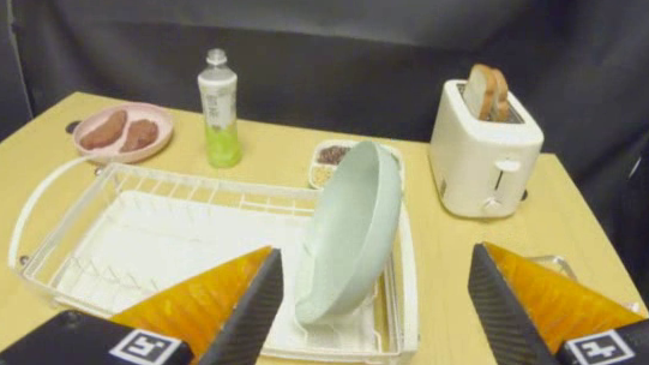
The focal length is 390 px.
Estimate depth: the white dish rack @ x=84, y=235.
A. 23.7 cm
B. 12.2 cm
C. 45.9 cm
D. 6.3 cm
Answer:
C
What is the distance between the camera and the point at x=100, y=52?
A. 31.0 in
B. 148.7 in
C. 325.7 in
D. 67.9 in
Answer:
A
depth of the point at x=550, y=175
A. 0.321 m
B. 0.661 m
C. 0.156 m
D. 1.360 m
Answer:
B
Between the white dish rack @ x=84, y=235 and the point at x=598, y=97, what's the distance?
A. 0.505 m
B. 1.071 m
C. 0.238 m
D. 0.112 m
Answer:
B
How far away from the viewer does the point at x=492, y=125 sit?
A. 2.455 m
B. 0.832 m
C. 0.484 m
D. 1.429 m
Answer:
C
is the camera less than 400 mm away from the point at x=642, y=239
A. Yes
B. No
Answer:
B
